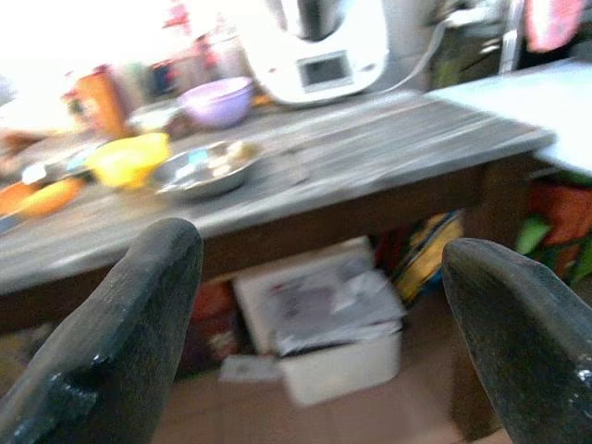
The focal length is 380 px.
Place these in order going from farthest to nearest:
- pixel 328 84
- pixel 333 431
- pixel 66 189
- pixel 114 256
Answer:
pixel 333 431, pixel 328 84, pixel 66 189, pixel 114 256

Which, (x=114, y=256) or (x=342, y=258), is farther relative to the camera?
(x=342, y=258)

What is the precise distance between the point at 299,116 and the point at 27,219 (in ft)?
1.640

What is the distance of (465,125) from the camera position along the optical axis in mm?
544

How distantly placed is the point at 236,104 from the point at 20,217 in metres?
0.422

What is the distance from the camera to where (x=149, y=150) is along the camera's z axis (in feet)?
1.779

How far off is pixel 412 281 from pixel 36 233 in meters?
0.856

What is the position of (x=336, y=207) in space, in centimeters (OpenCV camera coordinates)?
(4.7, -1.4, 48.0)

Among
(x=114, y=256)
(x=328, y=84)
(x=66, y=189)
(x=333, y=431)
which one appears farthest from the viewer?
(x=333, y=431)

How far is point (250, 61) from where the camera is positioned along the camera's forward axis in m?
0.810

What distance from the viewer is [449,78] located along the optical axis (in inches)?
39.31

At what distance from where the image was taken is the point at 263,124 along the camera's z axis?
0.762 m

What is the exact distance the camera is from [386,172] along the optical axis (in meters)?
0.453

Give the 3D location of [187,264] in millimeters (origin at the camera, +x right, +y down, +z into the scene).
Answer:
(-27, 11, 90)

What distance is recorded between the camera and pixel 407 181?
45.9 cm

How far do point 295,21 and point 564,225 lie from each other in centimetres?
82.2

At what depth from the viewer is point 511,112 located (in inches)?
22.19

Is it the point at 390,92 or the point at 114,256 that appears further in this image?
the point at 390,92

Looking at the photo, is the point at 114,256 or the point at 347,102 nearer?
the point at 114,256

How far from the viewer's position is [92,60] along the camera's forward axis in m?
0.934

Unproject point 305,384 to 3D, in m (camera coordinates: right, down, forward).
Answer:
(0.016, 0.411, 0.929)

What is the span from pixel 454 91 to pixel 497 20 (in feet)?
0.716

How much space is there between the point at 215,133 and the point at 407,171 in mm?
450
